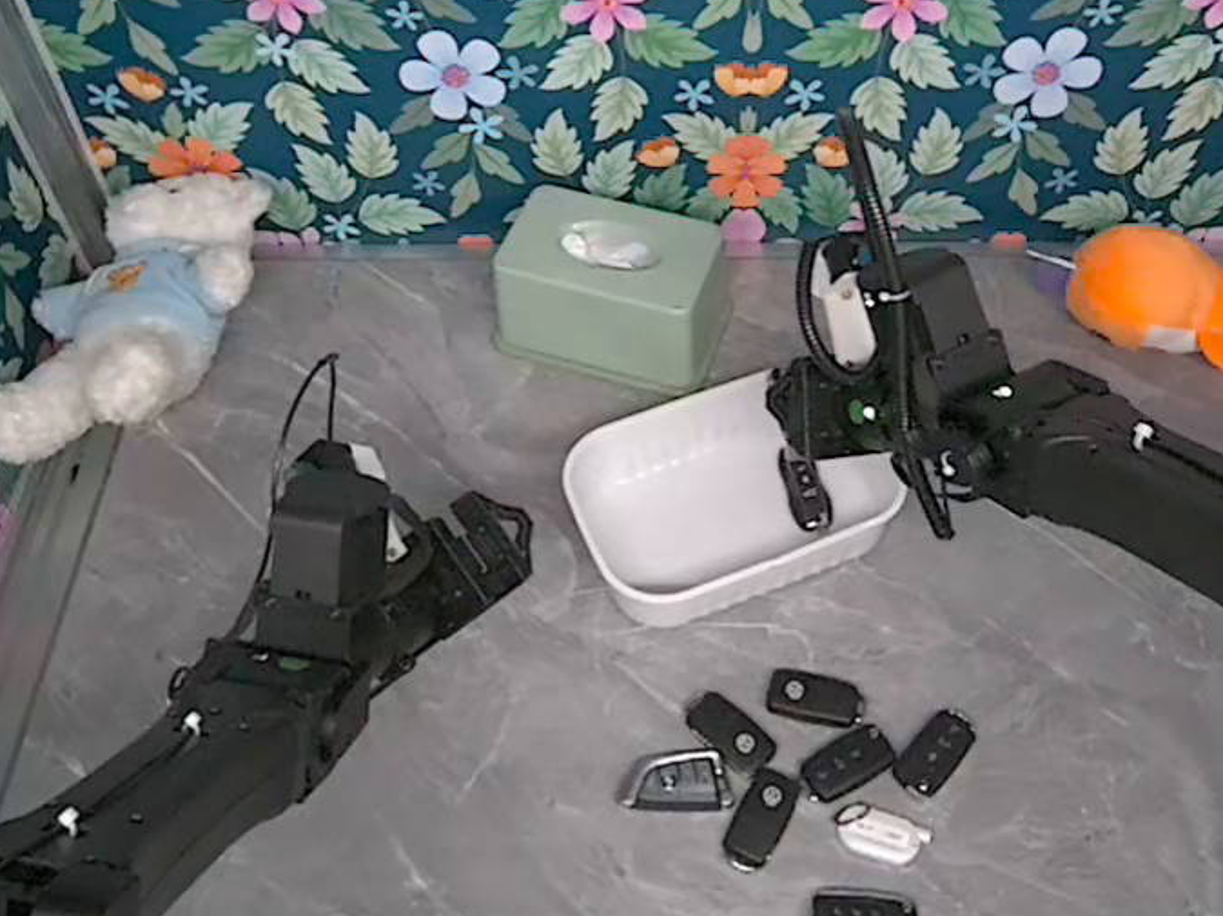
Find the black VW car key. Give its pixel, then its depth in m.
(759, 820), 0.888 m
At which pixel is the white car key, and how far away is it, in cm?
(890, 838), 87.5 cm
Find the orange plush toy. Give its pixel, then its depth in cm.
(1131, 283), 110.4 cm
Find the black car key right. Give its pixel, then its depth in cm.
(933, 755), 90.9 cm
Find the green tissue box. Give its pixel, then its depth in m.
(590, 287), 1.086 m
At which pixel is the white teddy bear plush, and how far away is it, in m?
(129, 340), 0.974 m
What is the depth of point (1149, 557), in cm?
64.2
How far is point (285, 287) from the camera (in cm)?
121.1
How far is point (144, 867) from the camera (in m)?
0.503
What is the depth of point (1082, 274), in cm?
112.9
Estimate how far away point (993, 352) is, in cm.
76.0
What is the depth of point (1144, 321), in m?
1.101
